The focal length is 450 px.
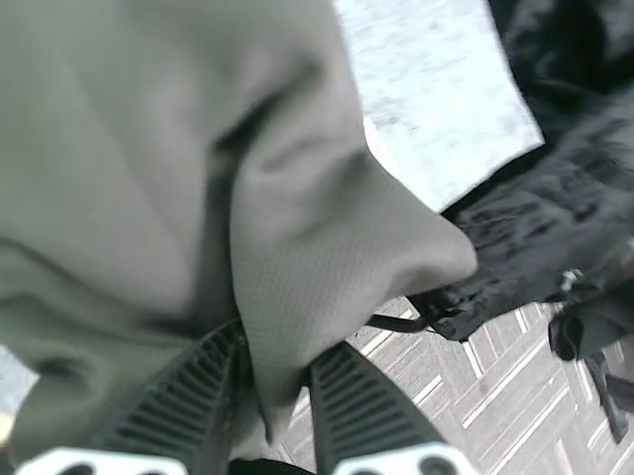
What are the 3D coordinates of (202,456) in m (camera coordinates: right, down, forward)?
(-0.019, 0.040, 0.081)

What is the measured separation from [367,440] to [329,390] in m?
0.016

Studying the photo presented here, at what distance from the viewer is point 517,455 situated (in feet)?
4.347

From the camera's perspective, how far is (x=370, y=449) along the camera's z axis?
8.0cm

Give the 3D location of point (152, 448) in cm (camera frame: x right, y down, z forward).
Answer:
(-2.7, 3.8, 7.9)

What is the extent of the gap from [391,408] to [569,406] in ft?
5.449

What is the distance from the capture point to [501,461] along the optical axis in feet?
4.223

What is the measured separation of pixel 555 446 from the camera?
4.677ft

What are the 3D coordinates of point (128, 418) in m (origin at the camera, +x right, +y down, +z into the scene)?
(-0.033, 0.034, 0.083)

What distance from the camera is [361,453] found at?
7.9 cm

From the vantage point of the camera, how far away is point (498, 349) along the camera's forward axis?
1.227 m

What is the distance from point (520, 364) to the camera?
4.216ft

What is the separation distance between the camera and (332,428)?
0.086m

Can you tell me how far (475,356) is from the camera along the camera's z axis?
1.181m
